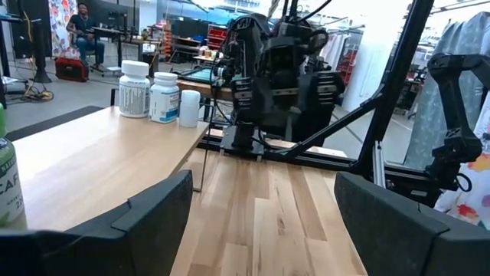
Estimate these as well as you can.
Moving straight along its axis, the tool tip reaches the level of the bottle at (x=164, y=90) after 12.9 inches.
To line up with the bottle at (x=164, y=90), the gripper must shift left.
